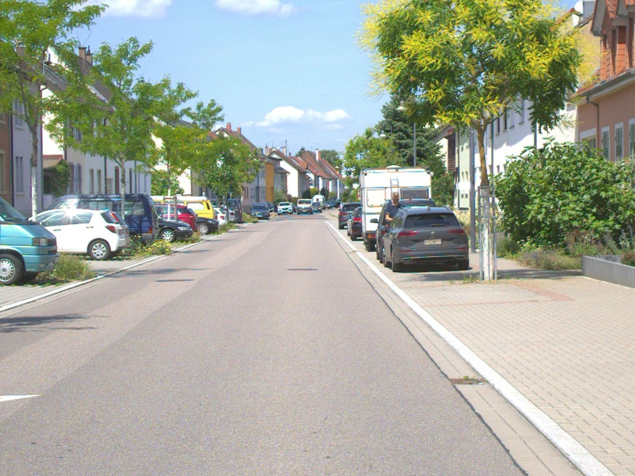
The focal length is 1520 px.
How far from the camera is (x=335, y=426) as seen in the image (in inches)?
417

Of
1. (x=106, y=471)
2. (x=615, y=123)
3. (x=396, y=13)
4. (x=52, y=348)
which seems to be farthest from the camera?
(x=615, y=123)

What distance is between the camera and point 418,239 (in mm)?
33858

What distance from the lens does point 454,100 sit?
2787 cm

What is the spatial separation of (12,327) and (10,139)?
42.1 meters

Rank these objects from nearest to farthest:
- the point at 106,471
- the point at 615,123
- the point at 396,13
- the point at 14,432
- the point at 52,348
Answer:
the point at 106,471 → the point at 14,432 → the point at 52,348 → the point at 396,13 → the point at 615,123

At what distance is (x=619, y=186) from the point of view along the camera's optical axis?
38263mm

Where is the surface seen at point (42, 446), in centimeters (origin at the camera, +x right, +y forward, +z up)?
(-180, 998, -136)

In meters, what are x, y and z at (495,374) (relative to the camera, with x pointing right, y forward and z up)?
(1.63, 13.99, -1.24)

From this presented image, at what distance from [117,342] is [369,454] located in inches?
333

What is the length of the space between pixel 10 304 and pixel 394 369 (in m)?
12.1

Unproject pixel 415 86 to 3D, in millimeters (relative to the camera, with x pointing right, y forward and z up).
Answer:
(1803, 28011, 2774)

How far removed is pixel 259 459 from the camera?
9.30 metres

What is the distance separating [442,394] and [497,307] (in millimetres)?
9630

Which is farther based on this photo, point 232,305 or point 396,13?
point 396,13

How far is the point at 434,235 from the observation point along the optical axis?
3371cm

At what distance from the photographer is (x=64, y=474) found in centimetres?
883

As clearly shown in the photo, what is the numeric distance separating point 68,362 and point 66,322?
5.71 meters

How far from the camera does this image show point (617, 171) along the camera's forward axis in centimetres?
3862

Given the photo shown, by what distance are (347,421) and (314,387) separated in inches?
82.2

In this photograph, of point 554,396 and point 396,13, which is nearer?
point 554,396

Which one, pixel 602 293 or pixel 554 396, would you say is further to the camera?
pixel 602 293

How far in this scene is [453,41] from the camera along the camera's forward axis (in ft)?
90.8
